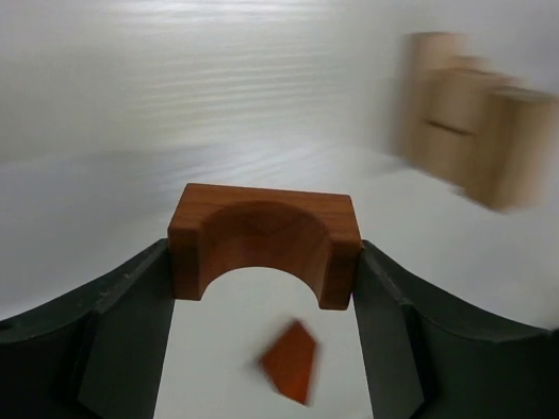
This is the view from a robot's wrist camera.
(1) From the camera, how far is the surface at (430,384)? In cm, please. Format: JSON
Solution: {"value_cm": 7.1}
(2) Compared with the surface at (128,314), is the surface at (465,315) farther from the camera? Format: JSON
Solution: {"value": false}
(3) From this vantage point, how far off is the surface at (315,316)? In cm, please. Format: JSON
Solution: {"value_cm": 30.0}
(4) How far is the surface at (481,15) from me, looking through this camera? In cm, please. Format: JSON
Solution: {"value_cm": 24.9}
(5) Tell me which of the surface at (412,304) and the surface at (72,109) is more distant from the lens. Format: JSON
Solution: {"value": "surface at (72,109)"}
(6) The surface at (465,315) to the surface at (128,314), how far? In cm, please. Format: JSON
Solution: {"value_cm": 7.5}
